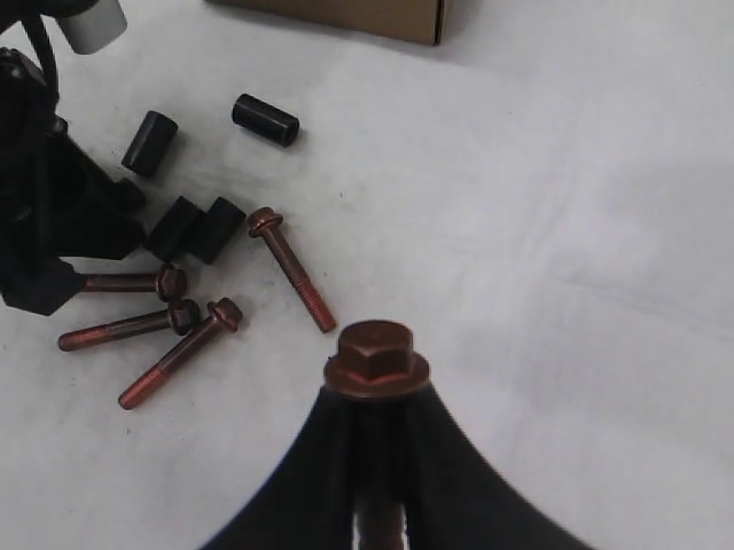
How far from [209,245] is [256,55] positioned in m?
0.114

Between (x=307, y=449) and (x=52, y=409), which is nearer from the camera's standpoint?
(x=307, y=449)

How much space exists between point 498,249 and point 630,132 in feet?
0.292

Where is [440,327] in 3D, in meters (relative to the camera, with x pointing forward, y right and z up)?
(0.276, 0.034, -0.038)

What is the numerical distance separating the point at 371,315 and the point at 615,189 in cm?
13.6

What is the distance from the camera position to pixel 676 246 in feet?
0.881

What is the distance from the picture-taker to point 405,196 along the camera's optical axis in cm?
29.5

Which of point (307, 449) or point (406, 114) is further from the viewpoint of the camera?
point (406, 114)

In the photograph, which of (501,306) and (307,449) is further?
(501,306)

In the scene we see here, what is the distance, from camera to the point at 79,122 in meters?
0.319

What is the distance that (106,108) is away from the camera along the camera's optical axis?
1.047ft

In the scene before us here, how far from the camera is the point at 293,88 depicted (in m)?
0.313

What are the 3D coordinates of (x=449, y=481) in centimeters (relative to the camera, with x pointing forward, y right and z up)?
(7.8, 1.1, -3.2)

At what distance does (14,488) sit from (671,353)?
32.2 centimetres

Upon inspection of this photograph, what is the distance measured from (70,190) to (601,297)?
0.246m

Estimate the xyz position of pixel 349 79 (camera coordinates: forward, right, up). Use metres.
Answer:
(0.312, -0.012, 0.095)

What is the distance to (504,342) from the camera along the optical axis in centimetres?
27.1

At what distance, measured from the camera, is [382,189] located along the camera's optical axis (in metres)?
0.297

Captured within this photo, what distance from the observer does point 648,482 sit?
0.820 feet

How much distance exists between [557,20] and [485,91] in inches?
2.22

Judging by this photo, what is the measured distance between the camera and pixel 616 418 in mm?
258
